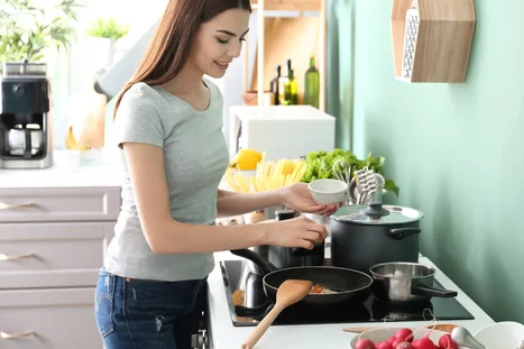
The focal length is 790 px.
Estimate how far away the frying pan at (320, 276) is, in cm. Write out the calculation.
Endpoints: (231, 252), (372, 278)
Actual size: about 31.3 cm
Size in pixels = sqrt((372 - 231)^2 + (278 - 252)^2) = 143 px
Distance = focal length * actual size / size in pixels = 790 * 31.3 / 143 = 172.9 cm
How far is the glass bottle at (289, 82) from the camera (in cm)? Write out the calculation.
Endpoints: (288, 59), (288, 105)
Actual size: about 21.6 cm
Size in pixels = 105 - 59 = 46 px
Distance = focal length * actual size / size in pixels = 790 * 21.6 / 46 = 371.0 cm
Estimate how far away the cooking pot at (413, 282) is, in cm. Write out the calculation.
Endpoints: (380, 299), (454, 290)
Actual size: about 15.4 cm
Size in pixels = sqrt((454 - 380)^2 + (299 - 290)^2) = 75 px
Distance = focal length * actual size / size in pixels = 790 * 15.4 / 75 = 162.2 cm
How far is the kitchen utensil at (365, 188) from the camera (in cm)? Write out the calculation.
Endpoints: (365, 168), (367, 204)
Actual size: about 10.4 cm
Size in pixels = sqrt((367 - 365)^2 + (204 - 168)^2) = 36 px
Distance = focal length * actual size / size in pixels = 790 * 10.4 / 36 = 228.2 cm
